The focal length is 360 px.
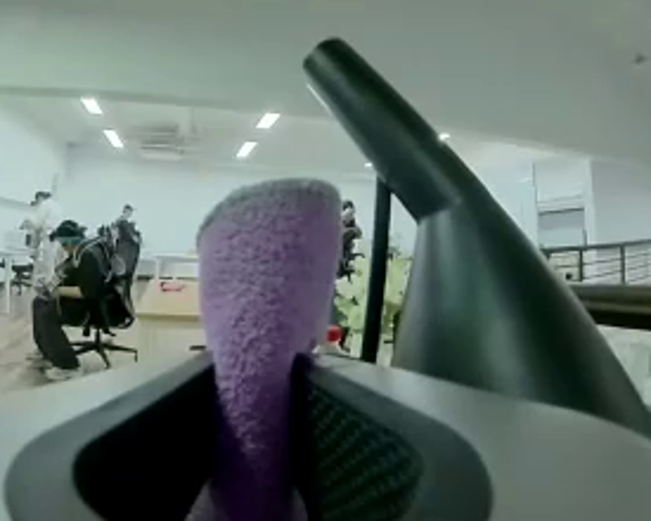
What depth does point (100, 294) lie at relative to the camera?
2.272 meters

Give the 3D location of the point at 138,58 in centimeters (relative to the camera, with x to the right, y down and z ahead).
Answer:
(-137.6, -147.9, 211.6)

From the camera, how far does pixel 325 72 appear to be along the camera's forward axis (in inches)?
8.99

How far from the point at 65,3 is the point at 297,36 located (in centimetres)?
194.9

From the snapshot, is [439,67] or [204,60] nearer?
[204,60]

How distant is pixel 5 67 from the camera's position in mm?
1708

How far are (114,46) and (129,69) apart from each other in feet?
0.777

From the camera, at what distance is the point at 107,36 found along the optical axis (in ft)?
6.538

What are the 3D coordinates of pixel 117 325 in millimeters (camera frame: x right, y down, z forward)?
(-1558, 563, 2483)

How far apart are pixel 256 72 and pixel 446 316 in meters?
2.804

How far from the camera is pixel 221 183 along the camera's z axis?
17.099ft

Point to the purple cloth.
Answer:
(263,285)

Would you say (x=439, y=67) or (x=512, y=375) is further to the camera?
(x=439, y=67)

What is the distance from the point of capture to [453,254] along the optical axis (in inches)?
7.05

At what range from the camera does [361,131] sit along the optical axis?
0.720 ft

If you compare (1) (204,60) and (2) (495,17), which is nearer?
(1) (204,60)

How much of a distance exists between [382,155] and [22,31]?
124.93 inches

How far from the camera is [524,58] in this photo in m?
3.294
